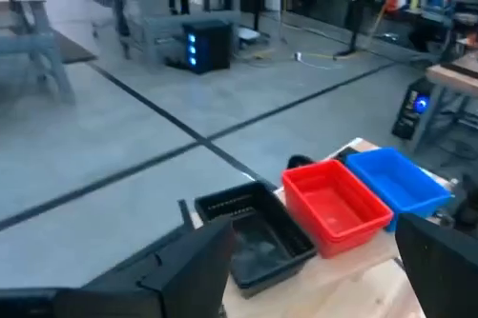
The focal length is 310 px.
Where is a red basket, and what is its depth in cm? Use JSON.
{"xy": [335, 206], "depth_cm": 54.4}
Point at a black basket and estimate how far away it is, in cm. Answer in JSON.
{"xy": [276, 248], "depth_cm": 44.8}
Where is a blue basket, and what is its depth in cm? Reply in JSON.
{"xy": [407, 189], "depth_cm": 59.8}
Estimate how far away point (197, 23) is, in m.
3.344
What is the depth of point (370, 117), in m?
3.046
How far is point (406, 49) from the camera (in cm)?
456.4
